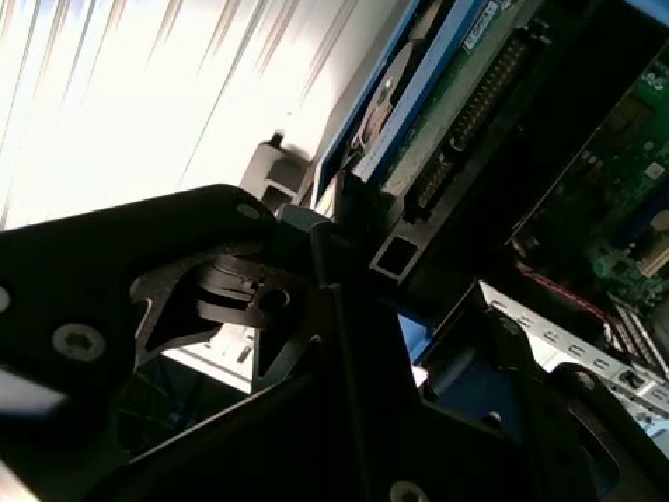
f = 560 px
Question: What's the distance from my viewpoint to pixel column 212, row 45?
Answer: Approximately 460 millimeters

Question: What's the distance from my viewpoint to pixel column 93, row 474?
Answer: Approximately 66 millimeters

Question: What's the distance from my viewpoint to pixel column 422, row 320?
Answer: Approximately 127 millimeters

Question: What's the distance from my viewpoint to pixel column 387, row 286?
Answer: Approximately 123 millimeters

Question: What's the distance from my viewpoint to pixel column 355, row 66?
Answer: Approximately 457 millimeters

Question: What's the distance from my viewpoint to pixel column 261, row 251?
Answer: Approximately 114 millimeters

Question: How distant is pixel column 422, row 320 from pixel column 212, row 45?
Answer: Approximately 398 millimeters

